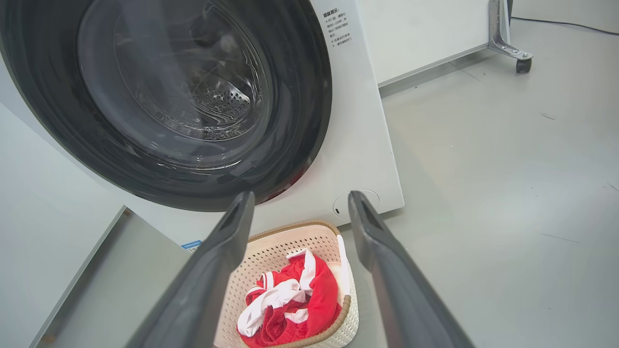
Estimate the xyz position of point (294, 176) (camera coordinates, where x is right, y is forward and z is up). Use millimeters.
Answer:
(-31, 459, 35)

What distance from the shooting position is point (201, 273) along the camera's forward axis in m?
0.07

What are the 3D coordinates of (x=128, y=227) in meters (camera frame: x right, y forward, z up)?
(-0.966, 1.257, -0.177)

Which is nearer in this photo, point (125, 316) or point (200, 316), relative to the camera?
point (200, 316)

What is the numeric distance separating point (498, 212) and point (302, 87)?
0.48 meters

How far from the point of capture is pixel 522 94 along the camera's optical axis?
0.72 metres

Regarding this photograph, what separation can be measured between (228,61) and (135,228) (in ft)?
3.98

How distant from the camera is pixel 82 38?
0.33m

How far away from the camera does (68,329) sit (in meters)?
0.88

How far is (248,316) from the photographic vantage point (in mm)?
454

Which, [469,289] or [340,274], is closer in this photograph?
[469,289]

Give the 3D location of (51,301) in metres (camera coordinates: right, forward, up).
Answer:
(-0.992, 0.864, -0.410)

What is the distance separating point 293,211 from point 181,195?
0.24 m

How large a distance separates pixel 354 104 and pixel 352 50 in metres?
0.08

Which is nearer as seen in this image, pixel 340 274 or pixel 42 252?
pixel 340 274

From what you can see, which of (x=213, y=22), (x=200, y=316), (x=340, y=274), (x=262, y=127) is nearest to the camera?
(x=200, y=316)

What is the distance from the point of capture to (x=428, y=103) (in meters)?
0.90

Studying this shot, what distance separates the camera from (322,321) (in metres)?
0.43

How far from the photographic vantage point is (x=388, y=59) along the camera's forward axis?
0.91m

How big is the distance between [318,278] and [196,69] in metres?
0.45

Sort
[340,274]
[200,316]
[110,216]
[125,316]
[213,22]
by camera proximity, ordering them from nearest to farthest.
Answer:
[200,316], [213,22], [340,274], [125,316], [110,216]

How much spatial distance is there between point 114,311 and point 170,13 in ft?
3.23

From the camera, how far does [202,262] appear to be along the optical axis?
7.5 cm
